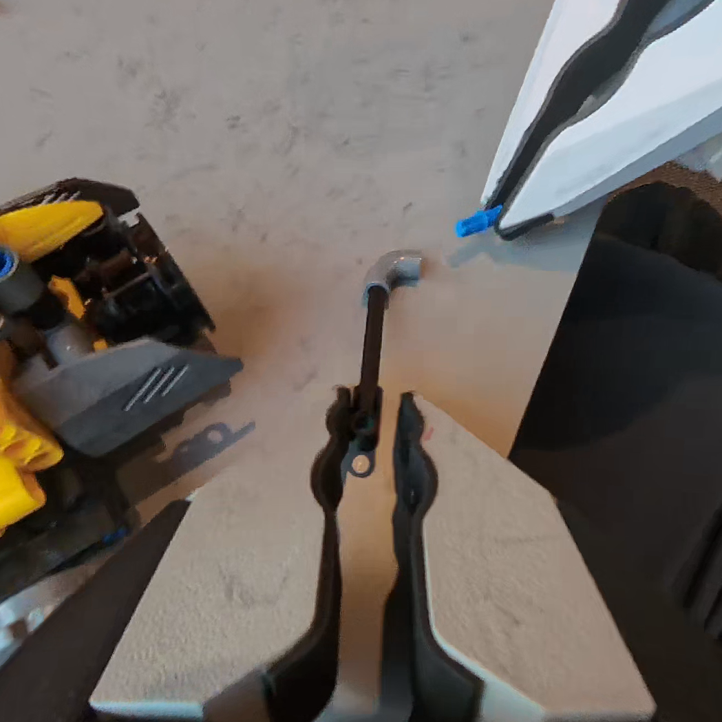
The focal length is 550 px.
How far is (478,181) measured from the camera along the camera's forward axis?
18.6 cm

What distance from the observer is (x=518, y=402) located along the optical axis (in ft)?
0.507

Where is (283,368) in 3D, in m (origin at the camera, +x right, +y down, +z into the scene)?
(-0.022, 0.004, 0.159)

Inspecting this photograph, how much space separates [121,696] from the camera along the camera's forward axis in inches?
2.37

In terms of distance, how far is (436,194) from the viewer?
18.4 cm

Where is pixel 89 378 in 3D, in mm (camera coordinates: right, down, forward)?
(-52, 5, 109)

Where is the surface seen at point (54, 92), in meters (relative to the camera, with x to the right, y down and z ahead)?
(-0.098, -0.083, 0.199)

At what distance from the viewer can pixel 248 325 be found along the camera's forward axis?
164 mm

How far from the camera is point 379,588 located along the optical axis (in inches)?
5.25

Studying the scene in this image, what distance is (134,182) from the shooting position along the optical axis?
0.184 meters

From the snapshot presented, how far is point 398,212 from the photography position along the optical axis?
7.11 inches

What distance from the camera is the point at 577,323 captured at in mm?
278
